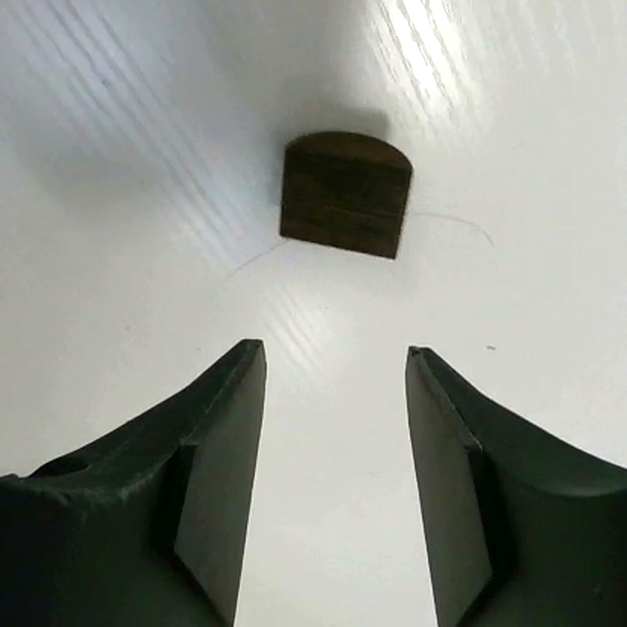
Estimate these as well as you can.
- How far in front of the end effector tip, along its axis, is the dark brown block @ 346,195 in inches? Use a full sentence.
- The approach-axis offset between the TCP and the dark brown block @ 346,195 is 1.8 in.
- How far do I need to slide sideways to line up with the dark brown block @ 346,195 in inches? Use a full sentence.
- Relative to the jaws, the side-to-side position of the dark brown block @ 346,195 is 0.2 in right.
